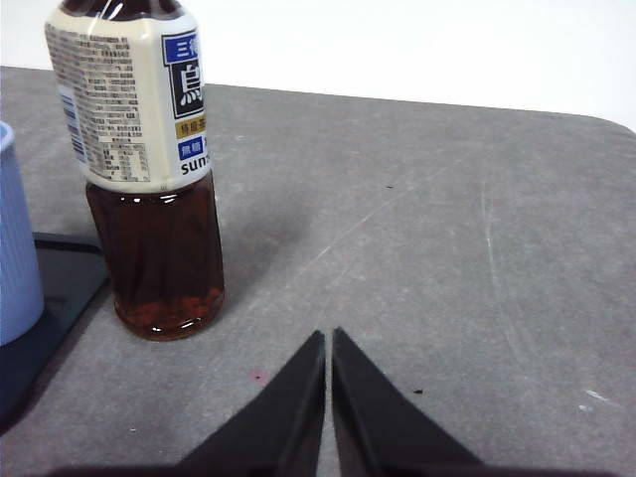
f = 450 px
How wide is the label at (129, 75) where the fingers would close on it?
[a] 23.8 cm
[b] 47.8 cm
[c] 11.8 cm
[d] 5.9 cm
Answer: d
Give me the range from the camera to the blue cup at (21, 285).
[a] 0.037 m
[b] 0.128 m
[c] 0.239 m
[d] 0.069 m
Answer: c
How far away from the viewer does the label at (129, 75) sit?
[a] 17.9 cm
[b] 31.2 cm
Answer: a
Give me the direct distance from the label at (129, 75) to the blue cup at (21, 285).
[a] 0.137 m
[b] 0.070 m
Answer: a
